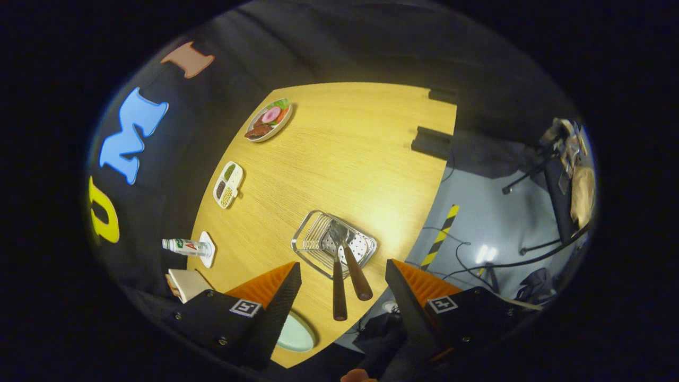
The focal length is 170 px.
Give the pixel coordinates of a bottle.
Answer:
(183,246)

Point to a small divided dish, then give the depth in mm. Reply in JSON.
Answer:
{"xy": [229, 184], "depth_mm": 500}

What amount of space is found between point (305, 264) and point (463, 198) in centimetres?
105.4

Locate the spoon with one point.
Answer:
(353, 265)

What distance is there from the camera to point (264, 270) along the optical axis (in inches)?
13.79

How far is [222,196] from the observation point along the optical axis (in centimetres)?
49.8

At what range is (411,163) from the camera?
0.298m

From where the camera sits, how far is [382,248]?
272 mm

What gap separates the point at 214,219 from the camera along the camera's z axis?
0.508m

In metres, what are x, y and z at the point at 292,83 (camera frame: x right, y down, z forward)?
(-0.260, -0.663, 0.667)

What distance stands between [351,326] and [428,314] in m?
0.278

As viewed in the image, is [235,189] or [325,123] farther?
[235,189]

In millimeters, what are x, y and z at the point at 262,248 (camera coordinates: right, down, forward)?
(-195, 138, 372)

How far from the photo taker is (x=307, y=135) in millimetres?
434

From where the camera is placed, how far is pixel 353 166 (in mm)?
346

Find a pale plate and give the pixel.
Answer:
[297, 334]

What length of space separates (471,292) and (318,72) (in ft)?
2.906

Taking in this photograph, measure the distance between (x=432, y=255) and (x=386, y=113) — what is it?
92.4 centimetres

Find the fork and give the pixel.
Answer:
(338,281)

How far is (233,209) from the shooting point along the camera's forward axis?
46.9cm

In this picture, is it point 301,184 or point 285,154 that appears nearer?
point 301,184

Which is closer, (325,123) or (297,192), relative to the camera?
(297,192)

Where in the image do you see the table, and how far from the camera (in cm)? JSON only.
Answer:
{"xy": [349, 148], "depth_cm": 36.4}
